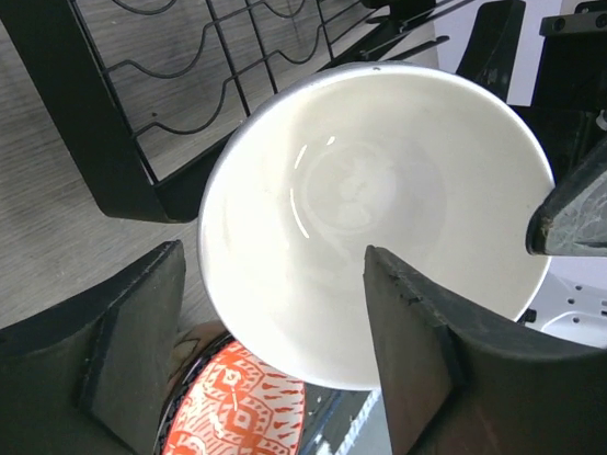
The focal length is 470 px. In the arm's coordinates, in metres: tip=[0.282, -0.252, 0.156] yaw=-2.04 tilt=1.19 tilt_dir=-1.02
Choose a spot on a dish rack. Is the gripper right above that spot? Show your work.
Dish rack: at (52, 71)
Going straight down, the gripper lands at: (232, 249)
Offset right in the picture ≈ -0.021 m
Offset up in the picture ≈ 0.070 m
Picture right, in the arm's axes = (cos(yaw), sin(yaw)) = (cos(-2.04), sin(-2.04)) = (-0.452, -0.892)
Picture up, in the arm's axes = (-sin(yaw), cos(yaw)) = (0.892, -0.452)
Move = offset right × picture right + offset up × picture up = -0.021 × (-0.452, -0.892) + 0.070 × (0.892, -0.452) = (0.072, -0.013) m
New position = tip + move = (0.282, -0.252) + (0.072, -0.013) = (0.354, -0.265) m
Length of the move = √(0.072² + (-0.013)²) = 0.073 m
Lined up (within 0.02 m)? 0.073 ≥ 0.02, so no
